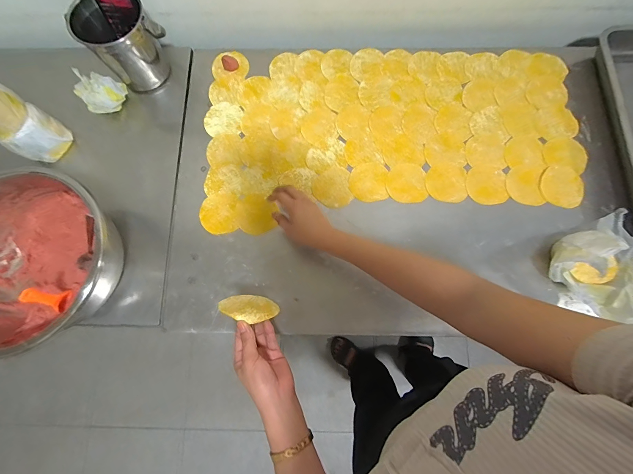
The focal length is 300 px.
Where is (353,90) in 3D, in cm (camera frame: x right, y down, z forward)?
(7.9, -31.4, 64.8)

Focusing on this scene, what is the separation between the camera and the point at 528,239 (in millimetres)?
565

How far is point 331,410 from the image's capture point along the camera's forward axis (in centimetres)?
122.2

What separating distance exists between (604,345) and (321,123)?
0.558m

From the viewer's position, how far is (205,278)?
0.568m

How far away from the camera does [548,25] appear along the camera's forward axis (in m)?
0.640

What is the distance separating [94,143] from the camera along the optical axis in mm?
646

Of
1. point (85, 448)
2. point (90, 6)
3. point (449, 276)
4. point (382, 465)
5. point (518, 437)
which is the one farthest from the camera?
point (85, 448)

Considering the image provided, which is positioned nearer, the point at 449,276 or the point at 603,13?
the point at 449,276

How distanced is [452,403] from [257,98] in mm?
635

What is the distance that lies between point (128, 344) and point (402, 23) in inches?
59.87

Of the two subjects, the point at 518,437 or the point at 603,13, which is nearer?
the point at 518,437

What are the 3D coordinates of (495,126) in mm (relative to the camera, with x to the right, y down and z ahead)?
(364, -226, 616)

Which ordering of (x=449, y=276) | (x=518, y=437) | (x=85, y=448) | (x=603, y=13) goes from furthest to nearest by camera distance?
(x=85, y=448) > (x=603, y=13) > (x=449, y=276) > (x=518, y=437)

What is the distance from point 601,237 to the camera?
51.1 centimetres

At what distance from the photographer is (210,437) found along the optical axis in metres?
1.247

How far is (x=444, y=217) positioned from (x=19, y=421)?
1773mm

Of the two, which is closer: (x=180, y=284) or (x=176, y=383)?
(x=180, y=284)

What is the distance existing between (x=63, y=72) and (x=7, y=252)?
393 mm

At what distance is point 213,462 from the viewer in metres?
1.222

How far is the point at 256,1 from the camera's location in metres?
0.662

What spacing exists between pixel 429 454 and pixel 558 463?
0.082m

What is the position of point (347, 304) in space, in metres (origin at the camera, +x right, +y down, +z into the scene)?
(0.057, 0.126, 0.561)
